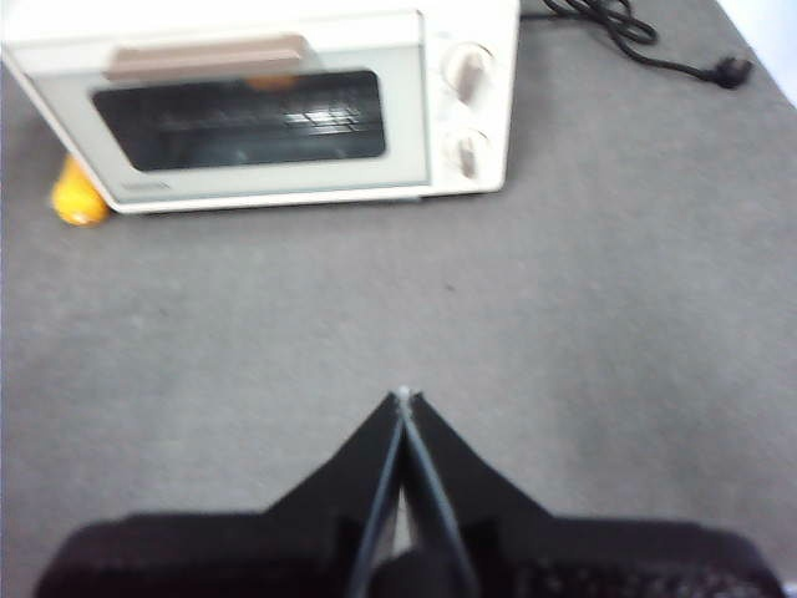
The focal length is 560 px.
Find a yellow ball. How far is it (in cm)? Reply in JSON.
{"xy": [77, 197], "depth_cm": 51.6}
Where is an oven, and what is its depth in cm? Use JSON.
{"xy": [269, 105], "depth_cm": 43.2}
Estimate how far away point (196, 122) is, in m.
0.44
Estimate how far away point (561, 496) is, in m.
0.38
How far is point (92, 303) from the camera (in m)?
0.49
